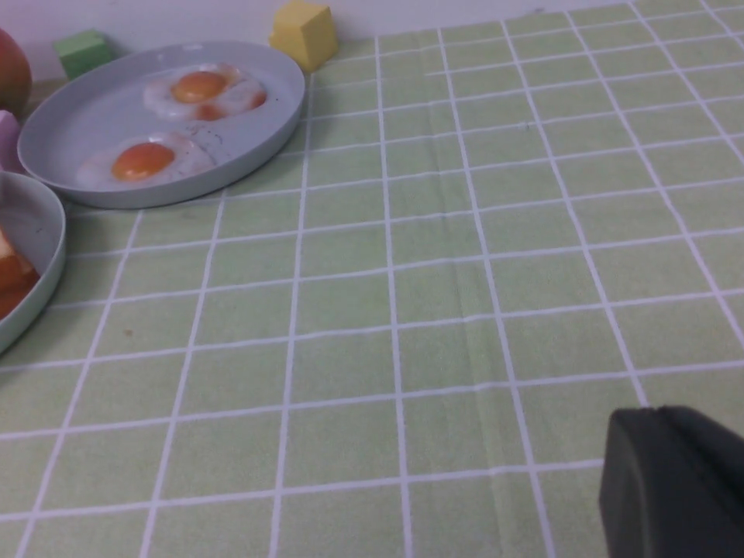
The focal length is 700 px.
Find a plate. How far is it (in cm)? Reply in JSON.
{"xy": [92, 115], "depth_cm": 49.2}
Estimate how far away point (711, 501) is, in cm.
8.8
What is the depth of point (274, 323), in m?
0.331
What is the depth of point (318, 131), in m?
0.454
